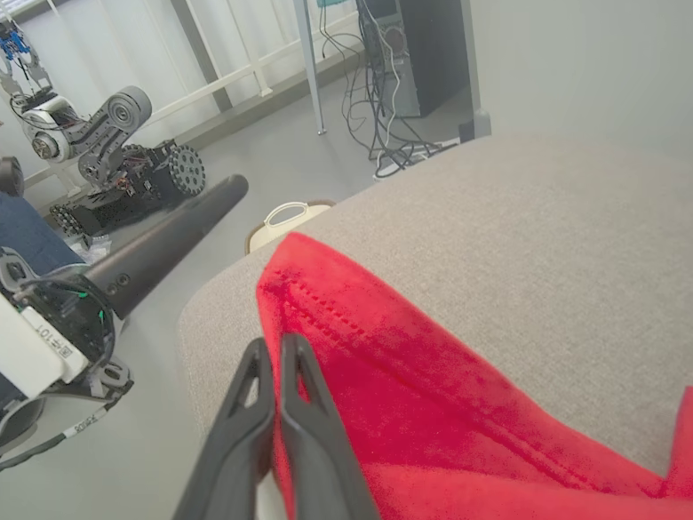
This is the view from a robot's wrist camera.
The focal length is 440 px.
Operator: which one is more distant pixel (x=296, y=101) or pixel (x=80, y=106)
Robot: pixel (x=296, y=101)
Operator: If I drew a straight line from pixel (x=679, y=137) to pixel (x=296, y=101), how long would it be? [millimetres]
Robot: 1985 millimetres
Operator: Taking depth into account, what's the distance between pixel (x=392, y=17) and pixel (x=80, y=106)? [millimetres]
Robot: 1505 millimetres
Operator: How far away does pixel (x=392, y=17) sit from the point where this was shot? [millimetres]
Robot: 1447 millimetres
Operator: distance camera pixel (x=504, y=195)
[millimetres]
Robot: 464 millimetres
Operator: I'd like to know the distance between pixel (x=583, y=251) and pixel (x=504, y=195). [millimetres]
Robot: 120 millimetres
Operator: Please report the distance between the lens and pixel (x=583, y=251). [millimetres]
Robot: 361 millimetres
